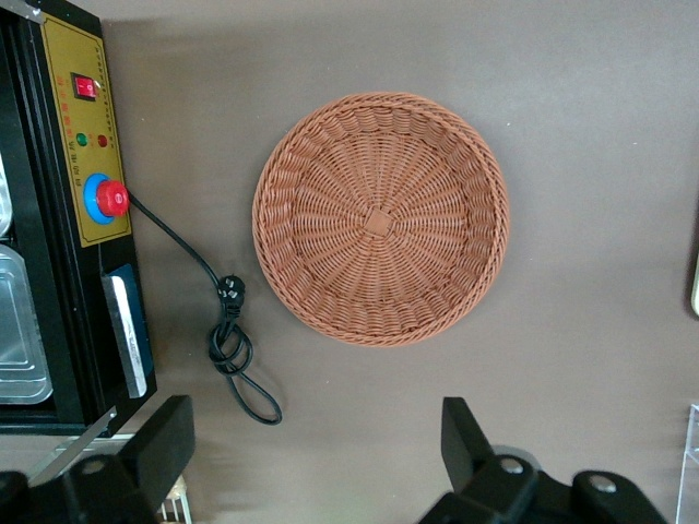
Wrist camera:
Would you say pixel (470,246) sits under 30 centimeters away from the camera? No
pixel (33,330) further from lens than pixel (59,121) Yes
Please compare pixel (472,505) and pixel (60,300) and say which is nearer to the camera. pixel (472,505)
